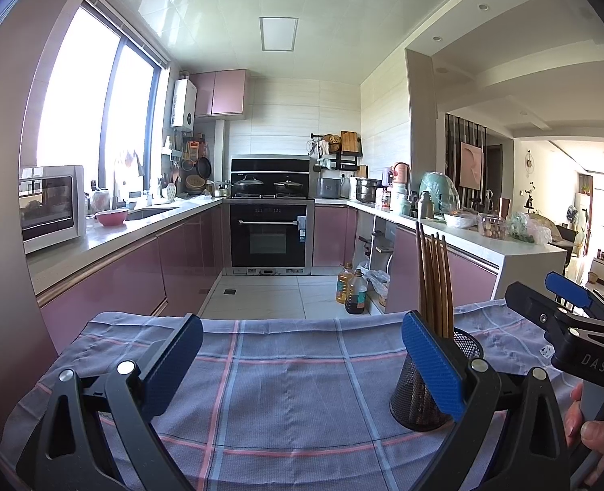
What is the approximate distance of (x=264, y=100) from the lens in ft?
8.316

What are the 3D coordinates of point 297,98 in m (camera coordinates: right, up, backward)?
(-0.056, 1.729, -2.569)

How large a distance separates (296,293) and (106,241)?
1713mm

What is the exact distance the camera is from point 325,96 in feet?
8.487

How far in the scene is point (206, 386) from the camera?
0.256 metres

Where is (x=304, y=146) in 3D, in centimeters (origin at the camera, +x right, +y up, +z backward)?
(3.3, 114.5, -272.0)

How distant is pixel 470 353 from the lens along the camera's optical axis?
20.6 cm

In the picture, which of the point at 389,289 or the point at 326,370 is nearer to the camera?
the point at 326,370

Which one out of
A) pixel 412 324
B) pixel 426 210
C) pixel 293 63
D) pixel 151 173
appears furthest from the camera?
pixel 293 63

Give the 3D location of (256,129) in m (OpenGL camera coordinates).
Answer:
(-0.521, 1.343, -2.617)

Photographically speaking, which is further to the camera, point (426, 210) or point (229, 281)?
point (229, 281)

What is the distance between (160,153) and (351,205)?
1.832 m

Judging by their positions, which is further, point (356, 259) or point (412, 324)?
point (356, 259)

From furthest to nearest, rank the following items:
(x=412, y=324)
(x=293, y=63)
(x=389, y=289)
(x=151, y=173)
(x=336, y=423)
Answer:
(x=293, y=63)
(x=151, y=173)
(x=389, y=289)
(x=336, y=423)
(x=412, y=324)

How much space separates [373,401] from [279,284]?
2.077 m

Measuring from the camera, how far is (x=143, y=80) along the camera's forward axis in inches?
58.36

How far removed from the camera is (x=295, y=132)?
267.0cm

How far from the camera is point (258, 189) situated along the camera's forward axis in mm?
2453

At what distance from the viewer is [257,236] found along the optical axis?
2.381m

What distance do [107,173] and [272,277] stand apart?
1.781m

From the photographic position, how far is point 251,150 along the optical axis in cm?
267.1

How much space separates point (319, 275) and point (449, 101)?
283.5 centimetres

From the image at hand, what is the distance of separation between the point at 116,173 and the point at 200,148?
149.5cm
